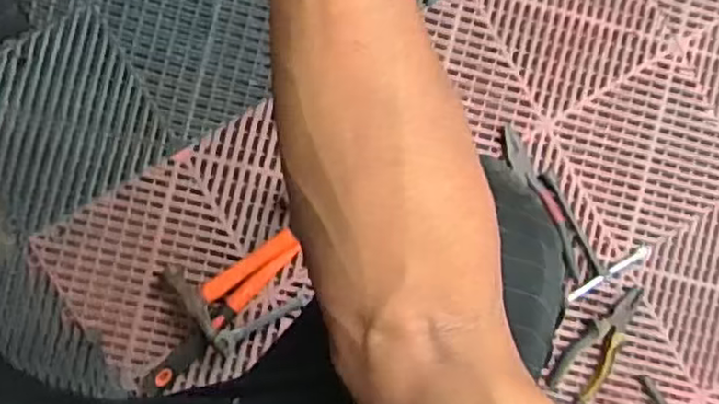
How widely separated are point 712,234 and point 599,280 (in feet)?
0.547

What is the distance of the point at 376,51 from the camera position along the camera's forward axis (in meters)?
0.289

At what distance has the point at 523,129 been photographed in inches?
34.64

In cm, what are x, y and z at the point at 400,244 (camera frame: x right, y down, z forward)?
(1.7, 1.8, 30.3)

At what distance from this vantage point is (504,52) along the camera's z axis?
87.1cm

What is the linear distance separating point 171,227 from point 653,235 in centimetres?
60.0

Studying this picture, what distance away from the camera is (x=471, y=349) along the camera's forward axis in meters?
0.300

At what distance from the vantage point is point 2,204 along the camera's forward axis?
0.806 metres

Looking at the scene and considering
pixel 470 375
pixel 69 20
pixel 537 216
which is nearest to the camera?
pixel 470 375

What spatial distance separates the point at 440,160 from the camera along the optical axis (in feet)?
0.981

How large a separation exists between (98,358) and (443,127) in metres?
0.657

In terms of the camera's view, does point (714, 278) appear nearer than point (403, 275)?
No

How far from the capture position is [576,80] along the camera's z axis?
89.3cm

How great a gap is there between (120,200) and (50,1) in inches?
9.59

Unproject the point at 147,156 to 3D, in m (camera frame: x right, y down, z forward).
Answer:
(-0.247, -0.053, 0.818)

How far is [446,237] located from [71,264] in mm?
633

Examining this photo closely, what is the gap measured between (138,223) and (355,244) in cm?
57.5

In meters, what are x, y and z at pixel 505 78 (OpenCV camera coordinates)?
(0.179, -0.152, 0.874)

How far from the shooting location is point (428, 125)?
296mm

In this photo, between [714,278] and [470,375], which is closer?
[470,375]

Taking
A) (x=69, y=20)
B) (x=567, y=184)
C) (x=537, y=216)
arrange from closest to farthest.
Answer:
1. (x=537, y=216)
2. (x=69, y=20)
3. (x=567, y=184)

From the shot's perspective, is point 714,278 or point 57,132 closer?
point 57,132

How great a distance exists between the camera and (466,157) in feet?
1.011
